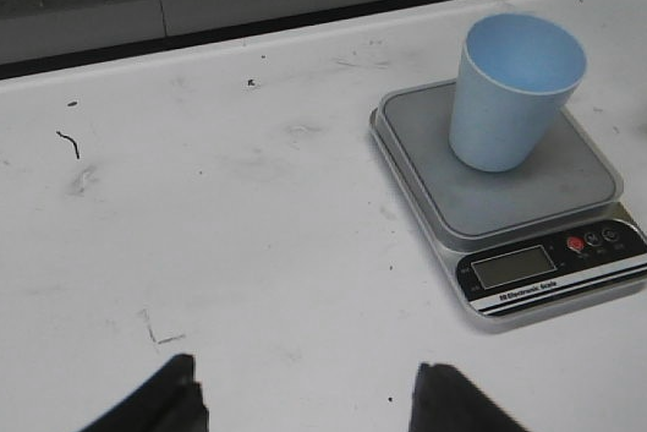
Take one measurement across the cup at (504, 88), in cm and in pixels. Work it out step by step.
True size: about 6.8 cm
Opposite edges: (461, 60), (552, 121)
Apparent size = sqrt((552 - 461)^2 + (121 - 60)^2) = 110 px
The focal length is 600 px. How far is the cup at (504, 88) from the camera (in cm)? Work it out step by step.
Depth = focal length * true size / apparent size = 600 * 6.8 / 110 = 37.1 cm
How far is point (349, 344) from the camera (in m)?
0.387
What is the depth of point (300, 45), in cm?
55.1
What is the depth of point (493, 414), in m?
0.096
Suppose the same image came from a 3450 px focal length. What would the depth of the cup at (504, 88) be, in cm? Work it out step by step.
Depth = focal length * true size / apparent size = 3450 * 6.8 / 110 = 213.3 cm
